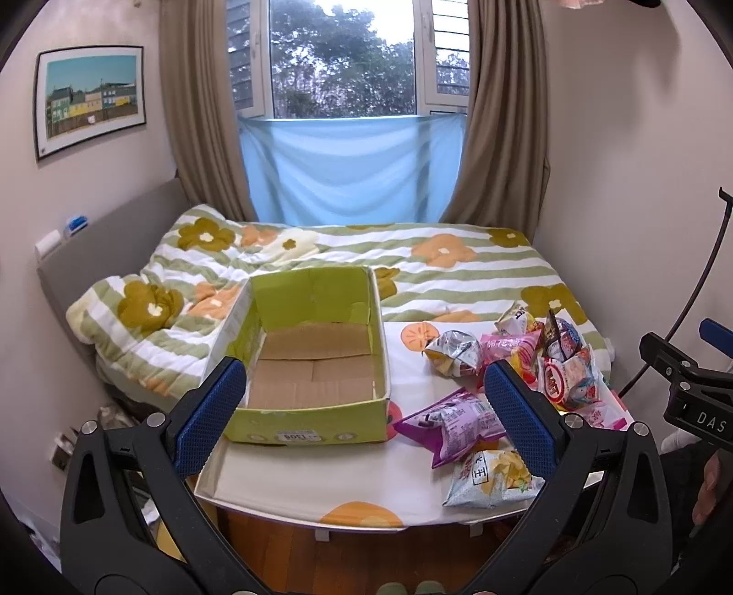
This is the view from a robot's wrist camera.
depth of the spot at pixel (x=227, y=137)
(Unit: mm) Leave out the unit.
1230
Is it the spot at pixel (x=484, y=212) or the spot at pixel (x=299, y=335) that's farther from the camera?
spot at pixel (x=484, y=212)
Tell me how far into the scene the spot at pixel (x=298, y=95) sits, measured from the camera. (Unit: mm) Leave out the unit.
1275
